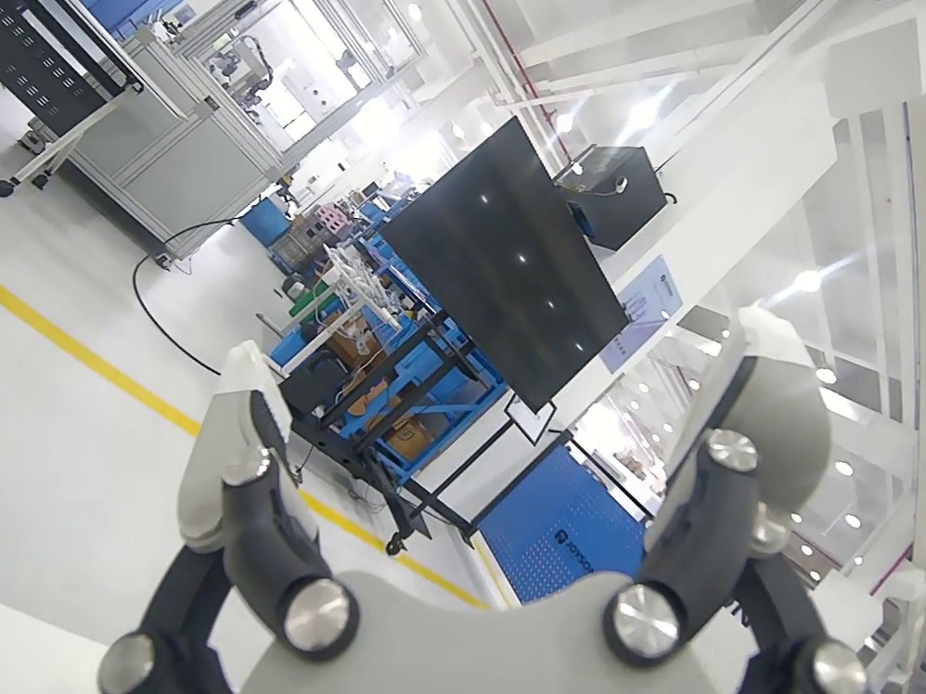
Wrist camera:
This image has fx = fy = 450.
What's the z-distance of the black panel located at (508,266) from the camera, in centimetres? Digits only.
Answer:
220.9
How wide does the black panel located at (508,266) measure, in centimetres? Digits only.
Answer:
80.2
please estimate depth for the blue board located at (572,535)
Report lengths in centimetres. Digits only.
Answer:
303.1
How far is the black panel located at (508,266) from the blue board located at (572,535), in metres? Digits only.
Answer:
1.976
